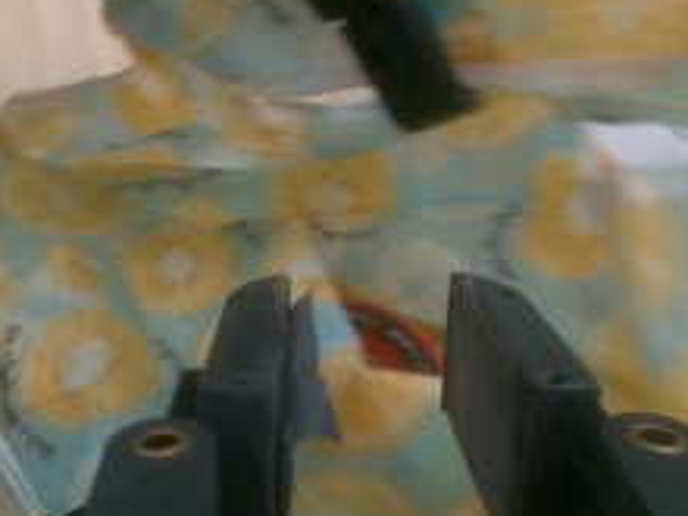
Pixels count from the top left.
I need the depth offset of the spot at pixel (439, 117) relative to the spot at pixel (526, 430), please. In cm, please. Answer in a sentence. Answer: The depth of the spot at pixel (439, 117) exceeds that of the spot at pixel (526, 430) by 12.0 cm.
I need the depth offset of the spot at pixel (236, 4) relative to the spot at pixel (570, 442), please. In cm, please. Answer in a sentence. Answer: The depth of the spot at pixel (236, 4) exceeds that of the spot at pixel (570, 442) by 12.2 cm.
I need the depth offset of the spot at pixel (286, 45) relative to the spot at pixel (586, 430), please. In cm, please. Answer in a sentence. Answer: The depth of the spot at pixel (286, 45) exceeds that of the spot at pixel (586, 430) by 13.2 cm.
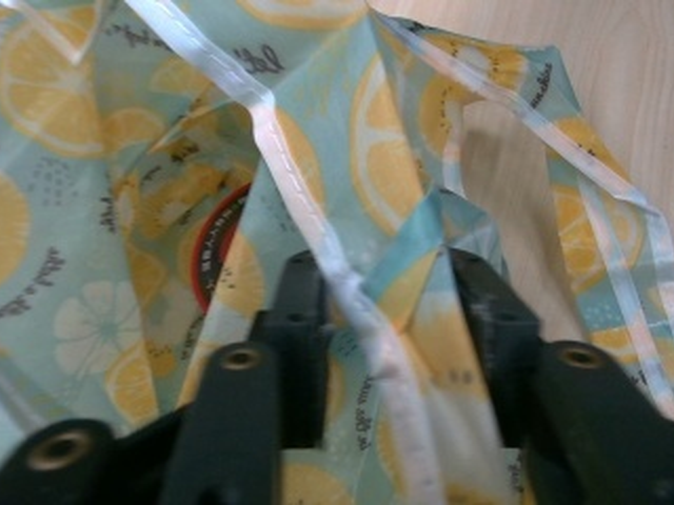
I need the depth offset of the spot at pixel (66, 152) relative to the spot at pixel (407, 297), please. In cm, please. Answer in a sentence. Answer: The depth of the spot at pixel (66, 152) exceeds that of the spot at pixel (407, 297) by 6.0 cm.
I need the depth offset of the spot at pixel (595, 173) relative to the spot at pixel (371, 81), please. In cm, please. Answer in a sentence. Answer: The depth of the spot at pixel (595, 173) exceeds that of the spot at pixel (371, 81) by 7.2 cm.
